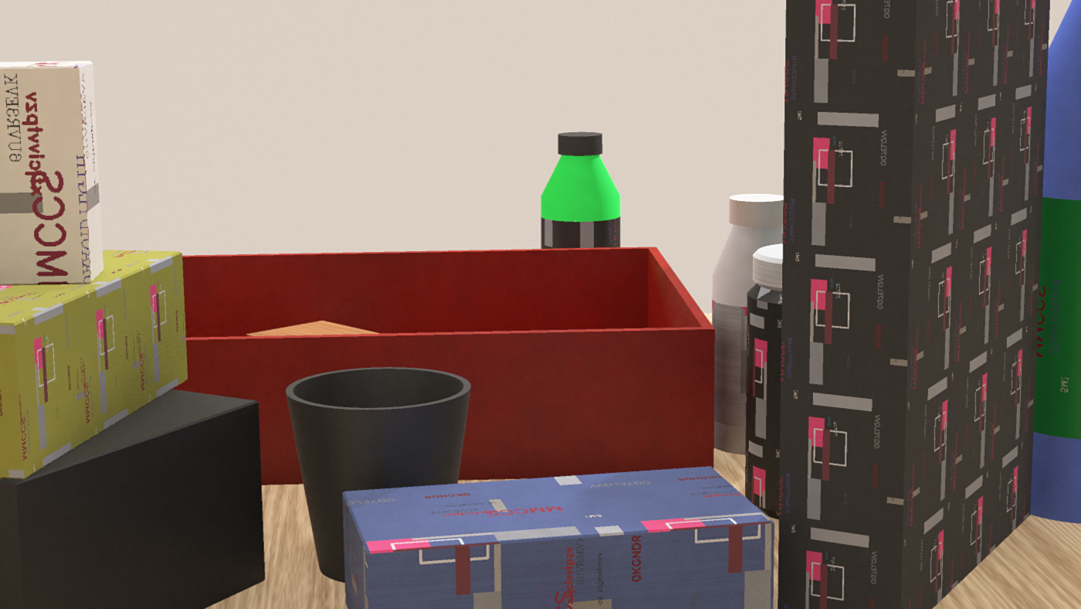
The spot at pixel (193, 385) appears at a camera distance of 96.2 cm.
The spot at pixel (153, 474) appears at a camera distance of 76.0 cm.
The cup seen at (373, 440) appears at a camera distance of 80.0 cm.
